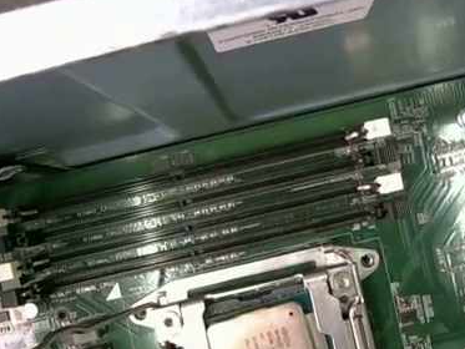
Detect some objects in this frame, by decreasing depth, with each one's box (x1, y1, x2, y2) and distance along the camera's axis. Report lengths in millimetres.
- black memory slot: [47, 178, 360, 264], 199 mm
- black memory slot: [50, 186, 363, 277], 198 mm
- black memory slot: [47, 203, 388, 288], 197 mm

